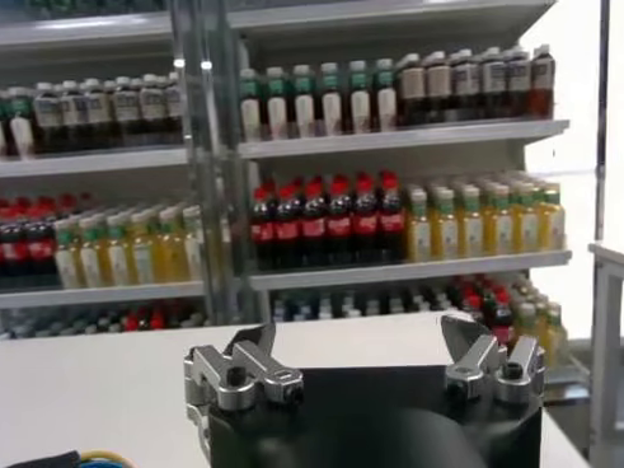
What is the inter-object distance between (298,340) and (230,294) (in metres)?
0.541

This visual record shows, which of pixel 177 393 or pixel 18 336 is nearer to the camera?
pixel 177 393

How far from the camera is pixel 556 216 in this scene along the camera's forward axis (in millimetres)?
1052

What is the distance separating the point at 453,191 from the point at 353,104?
36.1 cm

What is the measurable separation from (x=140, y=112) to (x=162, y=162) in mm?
150

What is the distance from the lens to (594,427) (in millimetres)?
947

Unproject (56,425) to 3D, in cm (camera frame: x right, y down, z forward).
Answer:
(-25.0, 18.8, 43.0)

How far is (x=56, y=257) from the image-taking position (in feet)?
3.949

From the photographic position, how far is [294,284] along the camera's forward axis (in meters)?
1.142

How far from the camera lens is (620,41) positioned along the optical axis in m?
1.374

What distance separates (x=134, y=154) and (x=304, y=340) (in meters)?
0.840

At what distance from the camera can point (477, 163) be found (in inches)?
54.92

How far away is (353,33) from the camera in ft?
4.005

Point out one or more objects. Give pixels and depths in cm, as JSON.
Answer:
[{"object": "shelves", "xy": [359, 140], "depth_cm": 109.2}]

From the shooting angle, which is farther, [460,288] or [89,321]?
[89,321]

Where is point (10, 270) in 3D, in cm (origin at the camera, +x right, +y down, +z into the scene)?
(-83.6, 10.1, 123.5)

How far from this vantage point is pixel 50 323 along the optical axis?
4.608ft

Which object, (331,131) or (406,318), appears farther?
(331,131)
